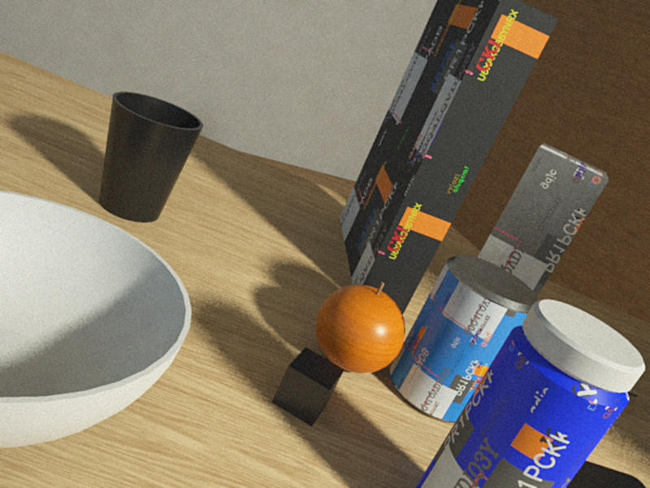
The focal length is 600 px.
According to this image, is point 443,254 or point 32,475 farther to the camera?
point 443,254

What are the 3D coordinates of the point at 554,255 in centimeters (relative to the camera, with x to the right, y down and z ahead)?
(24.9, 1.3, 65.5)

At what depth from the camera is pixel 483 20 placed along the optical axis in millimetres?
501

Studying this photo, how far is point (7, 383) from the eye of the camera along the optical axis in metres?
0.316

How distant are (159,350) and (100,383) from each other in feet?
0.123

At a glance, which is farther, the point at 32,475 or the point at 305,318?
the point at 305,318

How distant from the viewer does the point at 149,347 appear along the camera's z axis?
1.122 ft

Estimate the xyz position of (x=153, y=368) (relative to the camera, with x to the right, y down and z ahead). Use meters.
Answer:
(-0.079, 0.057, 0.277)

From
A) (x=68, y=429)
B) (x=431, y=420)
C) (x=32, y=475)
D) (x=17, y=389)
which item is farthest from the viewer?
(x=431, y=420)

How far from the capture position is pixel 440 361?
0.435 meters

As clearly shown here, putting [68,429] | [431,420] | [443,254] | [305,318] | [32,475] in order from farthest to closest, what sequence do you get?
[443,254] → [305,318] → [431,420] → [32,475] → [68,429]

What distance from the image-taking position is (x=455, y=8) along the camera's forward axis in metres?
0.593

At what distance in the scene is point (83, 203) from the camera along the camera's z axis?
1.756 ft

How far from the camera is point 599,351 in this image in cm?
27.6

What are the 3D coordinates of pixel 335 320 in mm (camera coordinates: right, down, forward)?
(8, 56, 437)

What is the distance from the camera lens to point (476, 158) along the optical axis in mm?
529

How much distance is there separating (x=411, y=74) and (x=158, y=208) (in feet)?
1.041

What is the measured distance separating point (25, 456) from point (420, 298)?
0.437 meters

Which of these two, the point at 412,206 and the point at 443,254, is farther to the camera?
the point at 443,254

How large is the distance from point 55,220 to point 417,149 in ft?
1.041

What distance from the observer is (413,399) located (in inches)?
17.71

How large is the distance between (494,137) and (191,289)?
287mm

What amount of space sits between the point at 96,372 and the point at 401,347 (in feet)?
0.758
